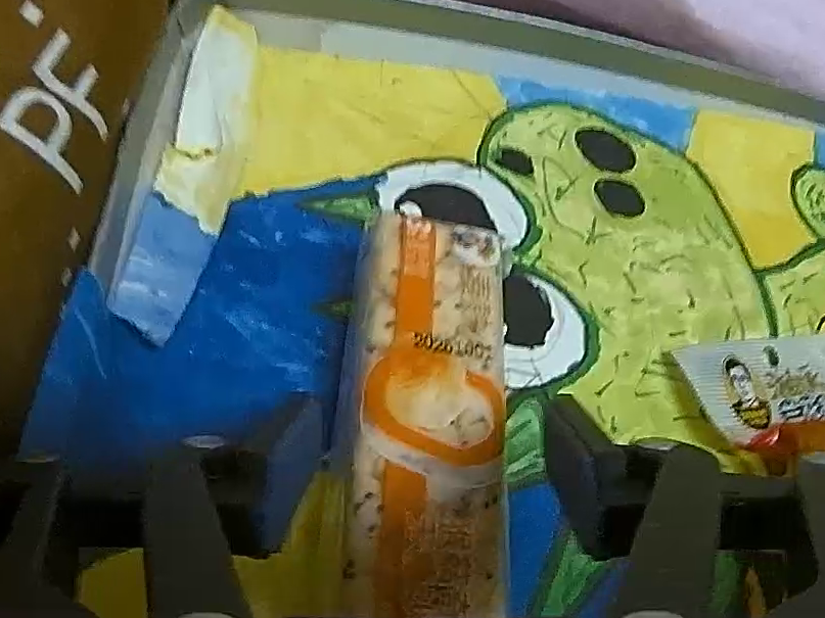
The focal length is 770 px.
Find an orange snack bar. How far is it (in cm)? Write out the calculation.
Location: (429, 422)
Endpoints: (355, 412), (507, 417)
Size in pixels = sqrt((507 - 355)**2 + (417 - 412)**2) = 152 px
Actual size ~ 3.5 cm
Distance = focal length * actual size / size in pixels = 770 * 3.5 / 152 = 17.7 cm
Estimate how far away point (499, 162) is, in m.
0.27
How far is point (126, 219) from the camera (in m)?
0.19
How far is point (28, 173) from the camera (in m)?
0.14
